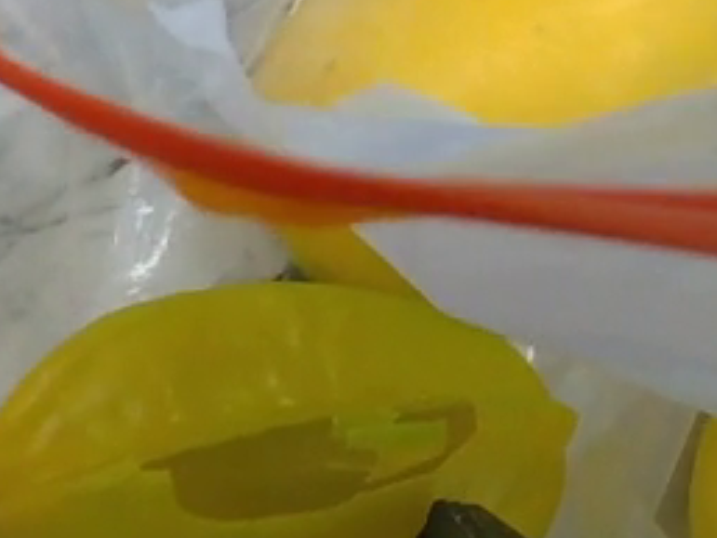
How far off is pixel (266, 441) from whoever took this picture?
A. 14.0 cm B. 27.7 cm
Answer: A
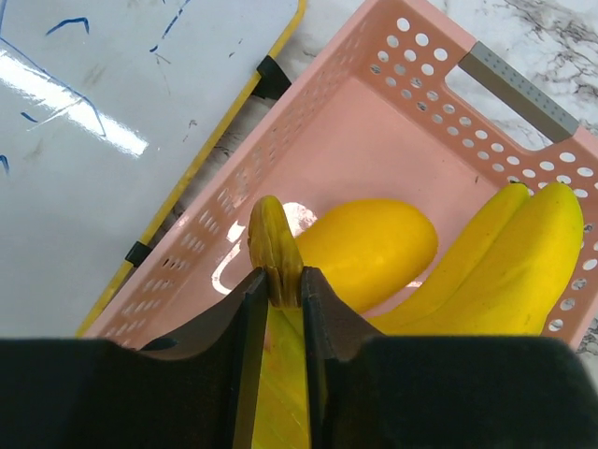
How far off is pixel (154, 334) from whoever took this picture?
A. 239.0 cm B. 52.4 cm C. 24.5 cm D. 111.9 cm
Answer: C
